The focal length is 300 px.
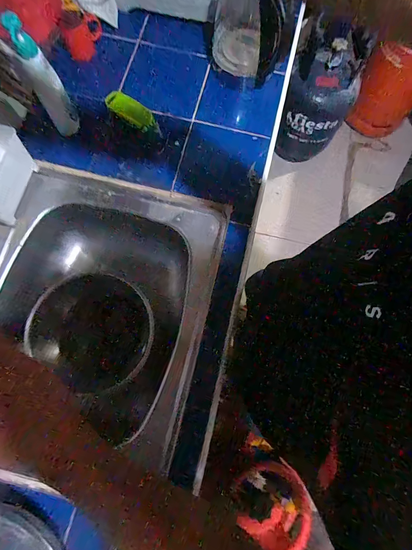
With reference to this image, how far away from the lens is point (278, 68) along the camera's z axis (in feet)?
2.476

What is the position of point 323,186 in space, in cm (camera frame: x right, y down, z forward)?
(54.5, -41.0, 140.6)

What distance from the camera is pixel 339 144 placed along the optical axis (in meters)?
1.278

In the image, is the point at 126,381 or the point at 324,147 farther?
the point at 324,147

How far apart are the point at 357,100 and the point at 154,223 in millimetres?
863

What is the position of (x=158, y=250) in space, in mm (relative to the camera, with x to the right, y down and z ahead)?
(-114, -60, 737)

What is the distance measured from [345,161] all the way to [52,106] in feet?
3.955

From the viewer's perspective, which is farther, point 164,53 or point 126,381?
point 164,53

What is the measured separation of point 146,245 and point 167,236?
0.061 meters

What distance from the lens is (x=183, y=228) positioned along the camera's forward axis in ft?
2.321

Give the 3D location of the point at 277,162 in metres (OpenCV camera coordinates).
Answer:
(0.335, -0.526, 1.427)

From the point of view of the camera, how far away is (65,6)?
676mm

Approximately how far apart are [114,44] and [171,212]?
1.599 feet

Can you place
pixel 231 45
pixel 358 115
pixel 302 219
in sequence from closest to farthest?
pixel 231 45 < pixel 358 115 < pixel 302 219

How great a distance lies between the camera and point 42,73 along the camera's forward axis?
57.9 centimetres

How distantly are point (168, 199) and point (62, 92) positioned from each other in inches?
11.82

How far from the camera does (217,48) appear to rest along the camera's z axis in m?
0.711

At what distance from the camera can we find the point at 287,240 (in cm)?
137.6

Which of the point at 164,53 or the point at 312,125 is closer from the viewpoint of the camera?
the point at 164,53

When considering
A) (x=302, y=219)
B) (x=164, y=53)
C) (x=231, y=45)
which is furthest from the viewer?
(x=302, y=219)

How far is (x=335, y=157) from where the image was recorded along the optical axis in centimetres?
133.9

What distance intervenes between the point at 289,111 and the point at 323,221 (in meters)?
0.516

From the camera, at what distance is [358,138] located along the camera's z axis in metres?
1.285
